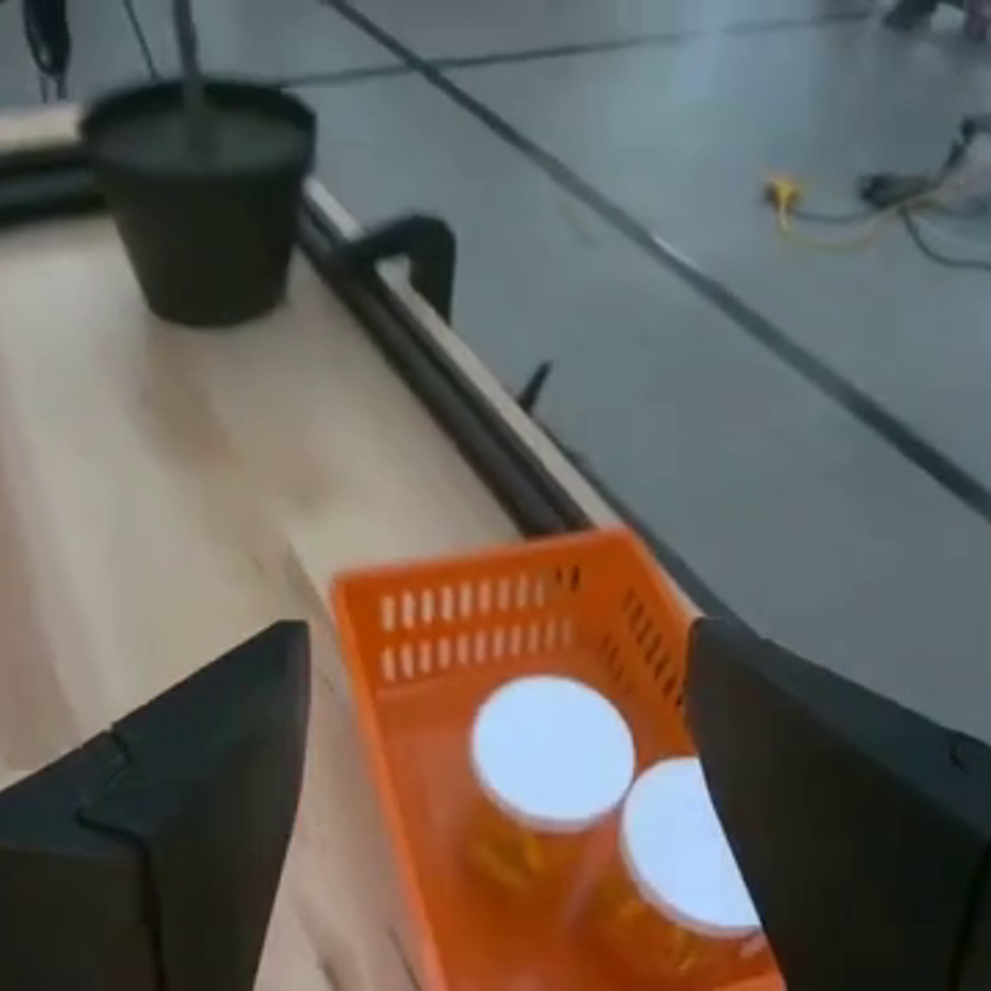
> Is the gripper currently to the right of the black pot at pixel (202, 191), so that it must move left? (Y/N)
Y
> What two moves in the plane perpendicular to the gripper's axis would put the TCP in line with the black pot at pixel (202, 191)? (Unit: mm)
The gripper should go 111 millimetres to the left and 45 millimetres up.
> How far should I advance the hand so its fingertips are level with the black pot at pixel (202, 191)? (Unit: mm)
Estimated 344 millimetres.
